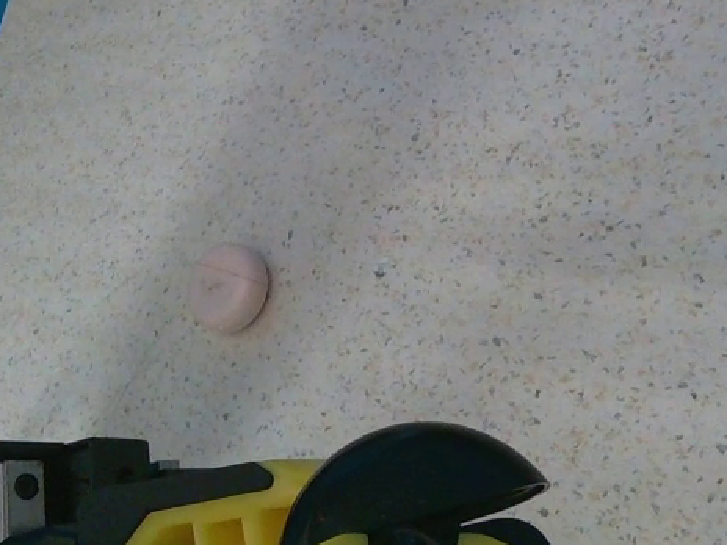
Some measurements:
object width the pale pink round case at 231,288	4.4 centimeters
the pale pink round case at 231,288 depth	32.3 centimeters
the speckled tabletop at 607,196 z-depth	26.1 centimeters
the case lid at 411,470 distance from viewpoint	9.9 centimeters
